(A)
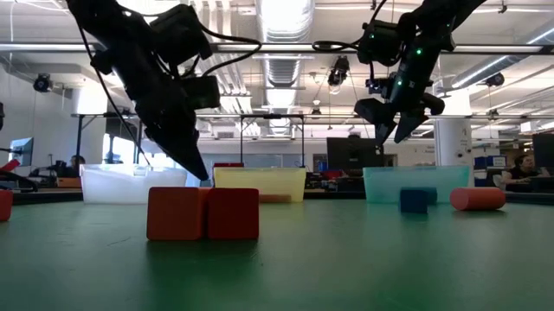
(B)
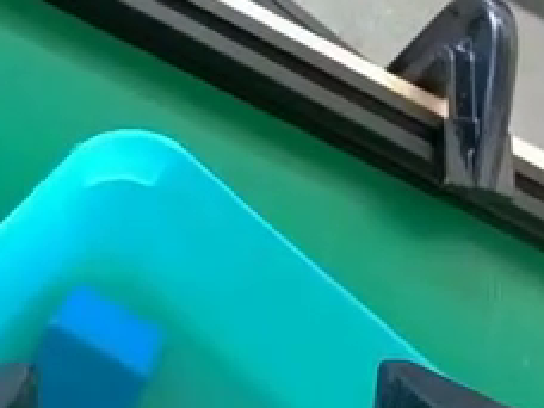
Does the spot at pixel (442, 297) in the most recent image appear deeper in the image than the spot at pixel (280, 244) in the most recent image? yes
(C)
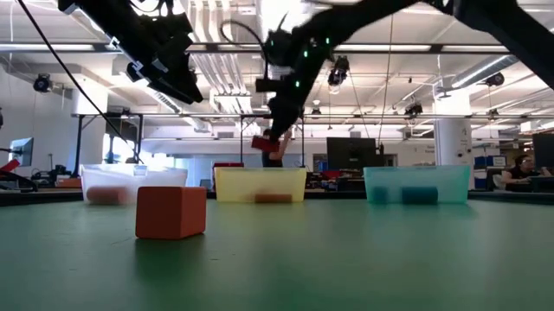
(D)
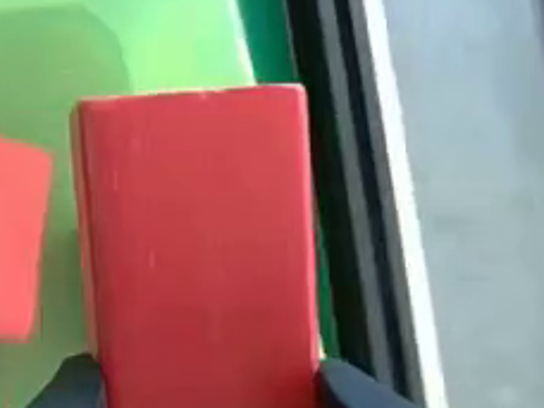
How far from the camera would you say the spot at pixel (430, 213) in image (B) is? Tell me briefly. Around 28 cm.
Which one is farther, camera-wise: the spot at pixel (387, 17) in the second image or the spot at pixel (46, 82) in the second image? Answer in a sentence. The spot at pixel (387, 17) in the second image is further away.
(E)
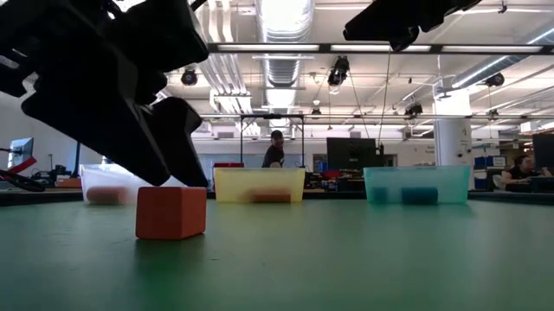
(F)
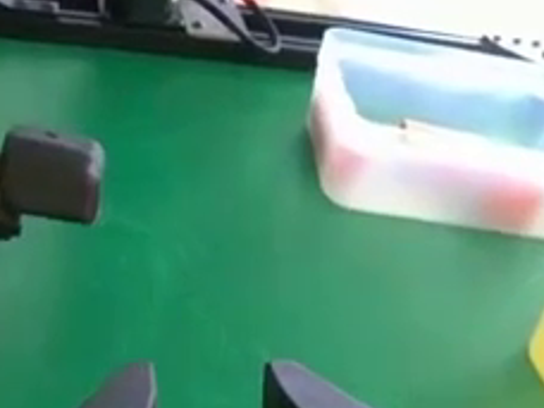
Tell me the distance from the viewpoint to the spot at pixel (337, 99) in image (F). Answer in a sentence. I'd estimate 50 cm.
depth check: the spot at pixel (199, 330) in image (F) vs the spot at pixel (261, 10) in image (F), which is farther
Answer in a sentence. I think the spot at pixel (261, 10) in image (F).
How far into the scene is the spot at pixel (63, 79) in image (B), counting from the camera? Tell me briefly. Roughly 26 cm.
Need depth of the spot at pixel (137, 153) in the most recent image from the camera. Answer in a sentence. It's roughly 50 cm from the lens.
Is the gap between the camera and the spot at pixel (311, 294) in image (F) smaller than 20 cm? no
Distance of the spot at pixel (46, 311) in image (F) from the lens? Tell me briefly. Close to 37 cm.
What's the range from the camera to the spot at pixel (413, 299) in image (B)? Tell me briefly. Looks like 27 cm.
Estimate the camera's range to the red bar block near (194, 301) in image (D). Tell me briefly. About 9 cm.
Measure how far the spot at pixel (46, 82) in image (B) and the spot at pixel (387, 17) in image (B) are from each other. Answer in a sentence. I get 131 cm.
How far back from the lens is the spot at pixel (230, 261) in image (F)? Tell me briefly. Looks like 44 cm.
